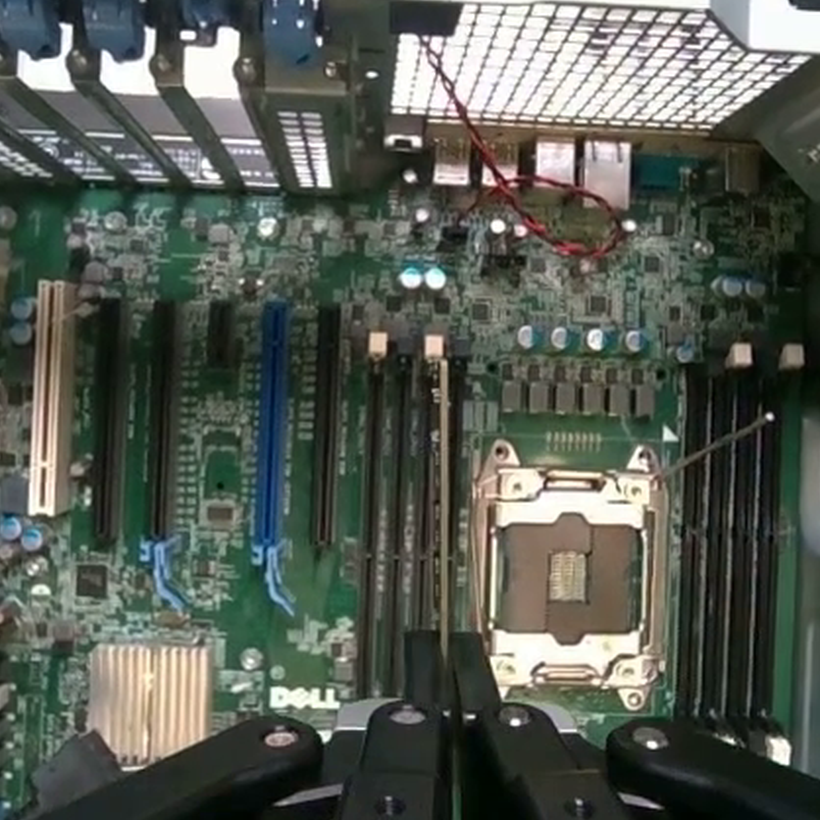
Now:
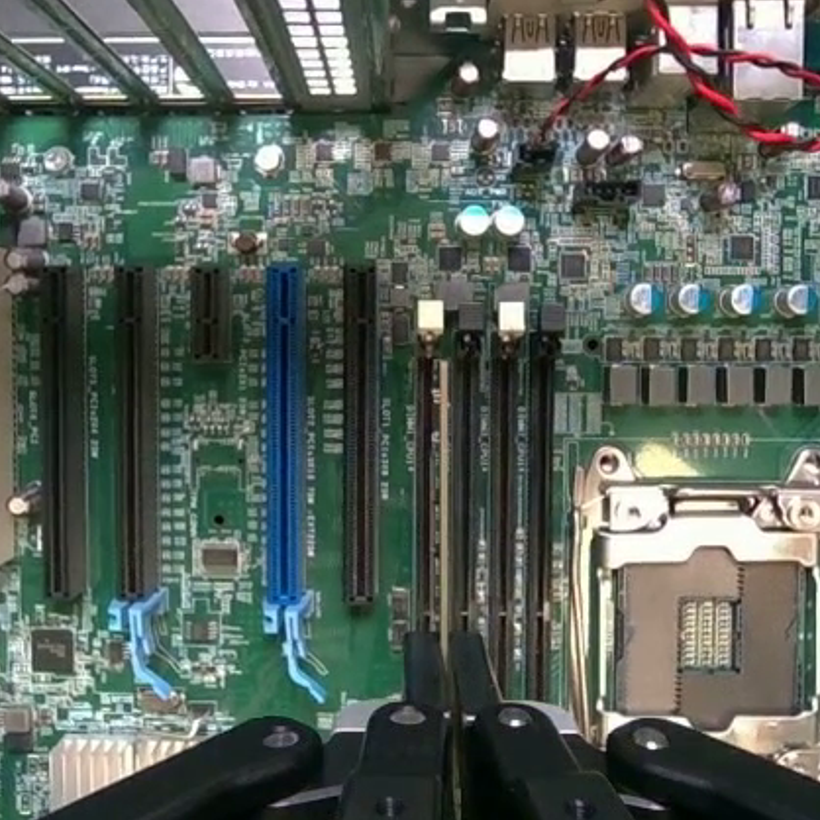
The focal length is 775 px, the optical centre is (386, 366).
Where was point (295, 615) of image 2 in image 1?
[274, 552]
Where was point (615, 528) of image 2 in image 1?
[504, 498]
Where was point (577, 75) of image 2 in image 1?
[484, 182]
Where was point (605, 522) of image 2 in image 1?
[497, 494]
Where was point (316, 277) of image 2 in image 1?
[298, 313]
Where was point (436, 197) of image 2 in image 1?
[385, 260]
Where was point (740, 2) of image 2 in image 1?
[588, 143]
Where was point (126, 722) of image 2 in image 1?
[144, 635]
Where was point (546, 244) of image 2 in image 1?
[461, 296]
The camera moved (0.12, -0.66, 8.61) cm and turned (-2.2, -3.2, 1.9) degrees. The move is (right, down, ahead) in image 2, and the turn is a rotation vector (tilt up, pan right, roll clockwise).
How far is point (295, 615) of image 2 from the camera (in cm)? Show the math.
Same point in image 1: (274, 552)
Lens distortion: small
Without the rotation = (274, 552) rotated by (2.2, 3.2, -1.9) degrees = (324, 523)
Disparity in y = 523 - 615 = -92 px
Pixels from centre = 523 - 366 = 157 px
Depth = (focal length * move down - pixels from centre * move ahead) / disparity = (775 * (-0.66) - 157 * 8.61) / (-92) = (-511.5 - 1351.77) / (-92) = -1863.27 / (-92) = 20.3 cm
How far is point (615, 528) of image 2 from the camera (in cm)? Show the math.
Same point in image 1: (504, 498)
Lens distortion: small
Without the rotation = (504, 498) rotated by (2.2, 3.2, -1.9) degrees = (552, 464)
Disparity in y = 464 - 528 = -64 px
Pixels from centre = 464 - 366 = 98 px
Depth = (focal length * move down - pixels from centre * move ahead) / disparity = (775 * (-0.66) - 98 * 8.61) / (-64) = (-511.5 - 843.78) / (-64) = -1355.28 / (-64) = 21.2 cm
